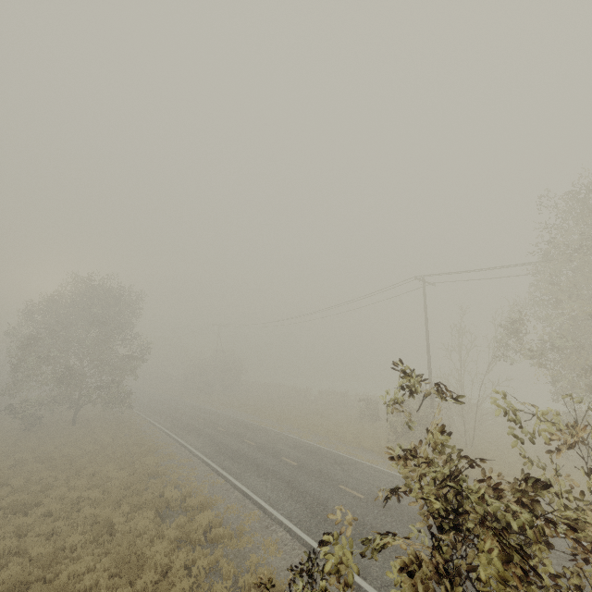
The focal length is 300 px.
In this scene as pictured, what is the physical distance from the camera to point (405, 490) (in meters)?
4.29

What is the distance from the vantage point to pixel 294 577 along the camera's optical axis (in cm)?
464

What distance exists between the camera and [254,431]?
968 inches

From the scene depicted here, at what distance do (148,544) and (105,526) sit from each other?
244 cm

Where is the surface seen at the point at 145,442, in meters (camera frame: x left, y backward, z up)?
(10.81, -21.28, -10.54)

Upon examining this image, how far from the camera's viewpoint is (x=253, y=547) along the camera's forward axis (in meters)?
10.2

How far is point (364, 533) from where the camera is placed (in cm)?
1046

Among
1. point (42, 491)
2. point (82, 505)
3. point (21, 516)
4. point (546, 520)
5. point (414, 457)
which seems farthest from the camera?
point (42, 491)

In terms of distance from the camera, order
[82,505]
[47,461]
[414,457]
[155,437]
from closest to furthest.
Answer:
[414,457] < [82,505] < [47,461] < [155,437]

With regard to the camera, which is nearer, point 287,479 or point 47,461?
point 287,479

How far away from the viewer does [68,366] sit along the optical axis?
1013 inches

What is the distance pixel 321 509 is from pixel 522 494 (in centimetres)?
1093

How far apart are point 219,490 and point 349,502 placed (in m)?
6.32

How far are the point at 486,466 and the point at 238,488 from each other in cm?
1334

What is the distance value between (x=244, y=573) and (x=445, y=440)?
8467 millimetres

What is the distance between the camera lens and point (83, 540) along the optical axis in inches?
405

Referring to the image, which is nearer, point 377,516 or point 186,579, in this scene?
point 186,579

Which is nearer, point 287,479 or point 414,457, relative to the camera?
point 414,457
